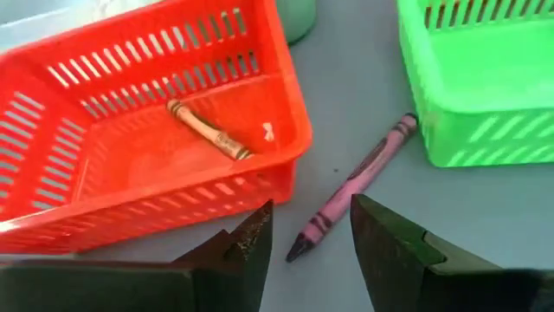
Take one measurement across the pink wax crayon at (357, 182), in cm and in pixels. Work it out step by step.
Actual size ≈ 8.9 cm
Opposite edges: (288, 261), (415, 118)
Size in the image = √((415 - 288)² + (261 - 118)²) = 191 px
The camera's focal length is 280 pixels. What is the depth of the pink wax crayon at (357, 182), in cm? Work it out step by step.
Distance from the camera = focal length · actual size / size in the image = 280 · 8.9 / 191 = 13.0 cm
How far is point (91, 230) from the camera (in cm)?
10.9
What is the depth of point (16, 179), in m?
0.135
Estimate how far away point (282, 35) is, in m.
0.108
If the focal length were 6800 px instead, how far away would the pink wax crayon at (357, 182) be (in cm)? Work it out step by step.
Distance from the camera = focal length · actual size / size in the image = 6800 · 8.9 / 191 = 316.9 cm
